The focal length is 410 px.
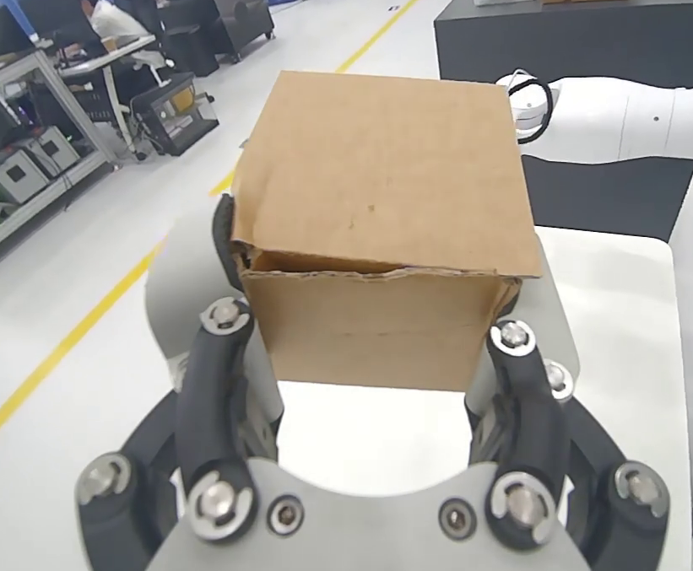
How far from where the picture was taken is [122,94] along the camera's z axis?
2.955 meters

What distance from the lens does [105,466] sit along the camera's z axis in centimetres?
8.0

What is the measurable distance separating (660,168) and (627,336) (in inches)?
33.29

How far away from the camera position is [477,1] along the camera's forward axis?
3.429 ft

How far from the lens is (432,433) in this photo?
57.9 cm

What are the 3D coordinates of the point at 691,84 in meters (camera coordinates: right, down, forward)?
(0.870, -0.498, 0.877)

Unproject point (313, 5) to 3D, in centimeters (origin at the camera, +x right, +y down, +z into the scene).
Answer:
(-48.1, -392.0, 521.5)

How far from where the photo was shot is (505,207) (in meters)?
0.102

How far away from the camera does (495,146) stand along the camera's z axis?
113 mm

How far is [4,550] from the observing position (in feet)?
4.470

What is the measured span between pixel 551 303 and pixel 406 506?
0.059 metres

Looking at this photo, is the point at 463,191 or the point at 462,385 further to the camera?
the point at 462,385

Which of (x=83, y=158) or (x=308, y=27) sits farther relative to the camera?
(x=308, y=27)

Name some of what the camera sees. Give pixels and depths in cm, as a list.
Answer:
- carton [384,224]: 10.1 cm

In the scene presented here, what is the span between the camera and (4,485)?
59.71 inches

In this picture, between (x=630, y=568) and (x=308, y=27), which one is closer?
(x=630, y=568)

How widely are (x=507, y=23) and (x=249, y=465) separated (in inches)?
48.27

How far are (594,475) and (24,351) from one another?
2.471 m
